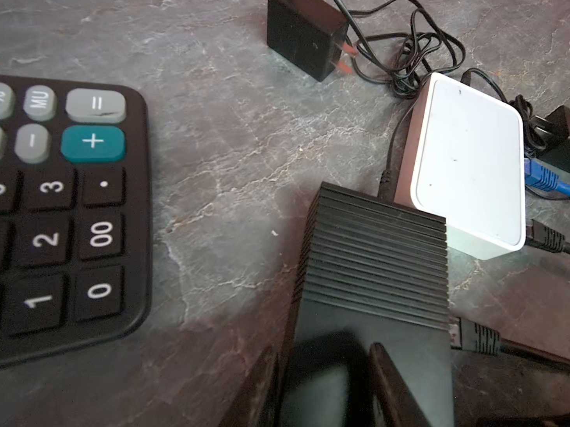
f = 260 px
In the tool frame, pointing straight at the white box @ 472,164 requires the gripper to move up.
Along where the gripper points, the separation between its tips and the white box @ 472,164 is 9 centimetres.
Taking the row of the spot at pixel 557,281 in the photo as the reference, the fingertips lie below it.
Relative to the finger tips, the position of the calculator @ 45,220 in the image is higher.
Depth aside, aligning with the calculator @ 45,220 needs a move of 11 centimetres left and 4 centimetres up.
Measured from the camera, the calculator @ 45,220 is 10 centimetres away.
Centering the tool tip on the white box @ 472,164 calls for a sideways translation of 9 centimetres right.
